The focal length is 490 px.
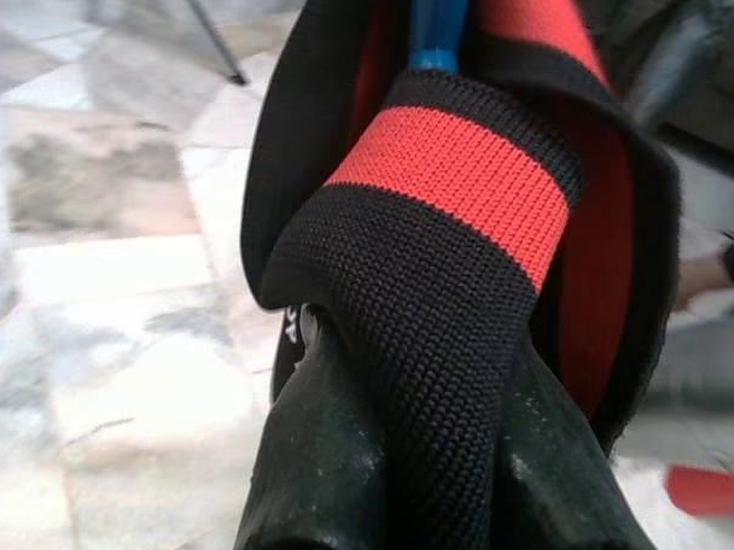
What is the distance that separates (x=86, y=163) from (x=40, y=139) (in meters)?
0.110

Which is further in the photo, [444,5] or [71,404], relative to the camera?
[71,404]

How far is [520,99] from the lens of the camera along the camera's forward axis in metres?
0.069

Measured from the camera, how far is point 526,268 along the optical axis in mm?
62

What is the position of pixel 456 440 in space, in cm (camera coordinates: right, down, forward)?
(1.0, 1.8, 5.2)

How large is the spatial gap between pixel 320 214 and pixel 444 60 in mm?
39

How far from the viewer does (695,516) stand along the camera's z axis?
36.73 inches

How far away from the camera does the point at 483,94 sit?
0.217 ft

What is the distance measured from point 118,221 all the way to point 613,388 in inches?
37.05

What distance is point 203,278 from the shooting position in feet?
2.793

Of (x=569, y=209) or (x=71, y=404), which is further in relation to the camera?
(x=71, y=404)

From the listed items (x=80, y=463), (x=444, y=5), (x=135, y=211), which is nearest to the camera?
(x=444, y=5)

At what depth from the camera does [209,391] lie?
2.477 ft

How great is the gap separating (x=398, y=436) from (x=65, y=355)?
835mm

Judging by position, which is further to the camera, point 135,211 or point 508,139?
point 135,211

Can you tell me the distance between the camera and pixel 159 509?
2.173 ft

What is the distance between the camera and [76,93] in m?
1.018

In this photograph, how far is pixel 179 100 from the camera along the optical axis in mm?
1056

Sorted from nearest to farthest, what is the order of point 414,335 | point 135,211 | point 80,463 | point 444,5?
point 414,335
point 444,5
point 80,463
point 135,211

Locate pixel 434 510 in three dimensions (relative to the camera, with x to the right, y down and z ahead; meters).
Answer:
(0.008, 0.026, 0.054)

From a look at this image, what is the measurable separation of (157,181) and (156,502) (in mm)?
576

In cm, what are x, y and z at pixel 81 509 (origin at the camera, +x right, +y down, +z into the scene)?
(-38.1, 31.4, 64.2)

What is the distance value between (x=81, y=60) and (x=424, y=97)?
1.269 meters
